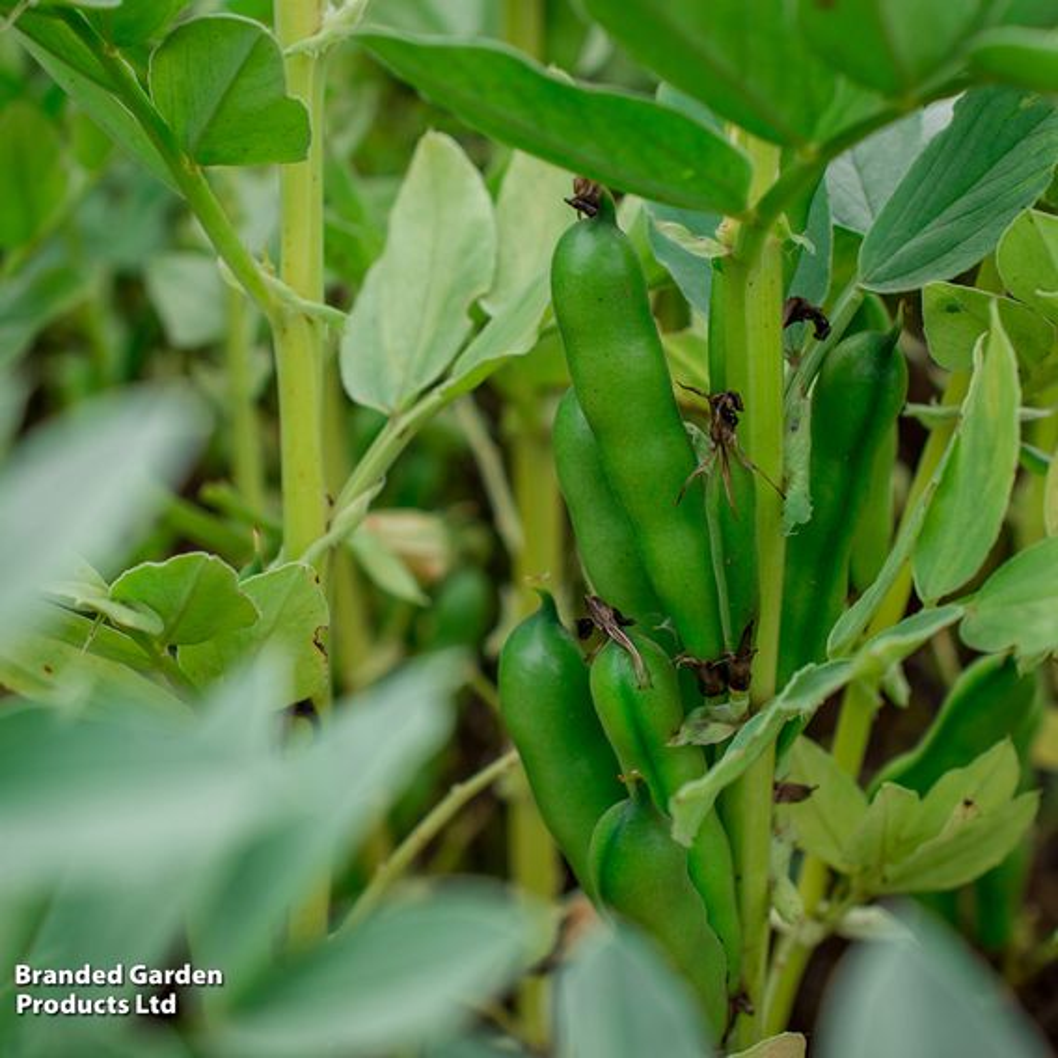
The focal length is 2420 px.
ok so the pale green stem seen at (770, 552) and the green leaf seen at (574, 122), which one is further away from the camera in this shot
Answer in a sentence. Between the pale green stem seen at (770, 552) and the green leaf seen at (574, 122), the greater distance from the camera belongs to the pale green stem.
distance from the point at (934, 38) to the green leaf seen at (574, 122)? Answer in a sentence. A straight line from the point at (934, 38) to the green leaf seen at (574, 122) would be 7.0 cm long.
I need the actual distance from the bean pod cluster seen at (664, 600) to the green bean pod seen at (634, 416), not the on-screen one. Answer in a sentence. Measured in 3D, the distance from the bean pod cluster seen at (664, 600) to the green bean pod seen at (634, 416) is 4.3 cm.
